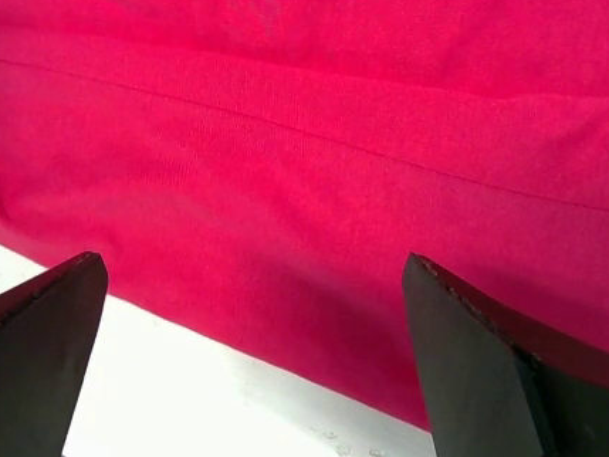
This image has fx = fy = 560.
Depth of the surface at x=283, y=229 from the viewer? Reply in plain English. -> Looks like 9.2in.
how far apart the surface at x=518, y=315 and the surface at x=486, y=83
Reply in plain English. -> Somewhere around 4.3in.
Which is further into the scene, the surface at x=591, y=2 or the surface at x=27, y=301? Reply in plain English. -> The surface at x=591, y=2 is the farther one.
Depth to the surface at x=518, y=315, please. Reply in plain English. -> About 4.1in from the camera.
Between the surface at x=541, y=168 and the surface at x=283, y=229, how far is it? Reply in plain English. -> They're about 4.0in apart.
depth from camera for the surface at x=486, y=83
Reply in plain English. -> It's 7.4in away.
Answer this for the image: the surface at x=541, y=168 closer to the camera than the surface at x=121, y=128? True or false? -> true
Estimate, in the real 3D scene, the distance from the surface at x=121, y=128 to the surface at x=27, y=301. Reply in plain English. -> Approximately 6.7in.
